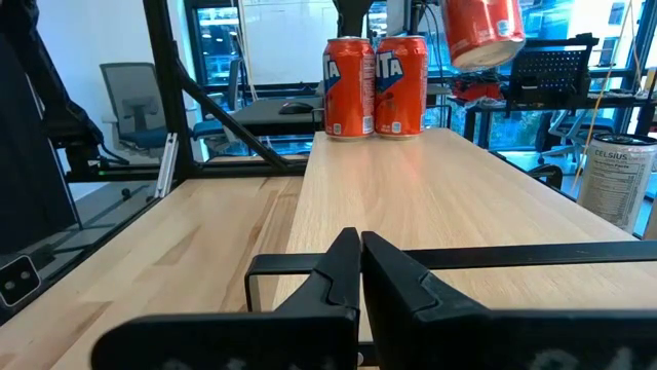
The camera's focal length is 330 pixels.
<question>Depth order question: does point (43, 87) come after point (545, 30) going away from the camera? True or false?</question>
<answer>False.</answer>
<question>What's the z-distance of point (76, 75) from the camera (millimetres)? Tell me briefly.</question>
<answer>About 2271 mm from the camera.</answer>
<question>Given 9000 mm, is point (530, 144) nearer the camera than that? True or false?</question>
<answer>True.</answer>
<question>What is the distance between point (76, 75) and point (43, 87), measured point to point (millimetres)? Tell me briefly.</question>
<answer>About 2007 mm apart.</answer>
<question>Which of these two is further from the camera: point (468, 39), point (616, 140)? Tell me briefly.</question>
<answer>Probably point (616, 140).</answer>
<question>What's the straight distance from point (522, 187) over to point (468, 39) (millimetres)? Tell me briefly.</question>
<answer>Roughly 143 mm in a straight line.</answer>
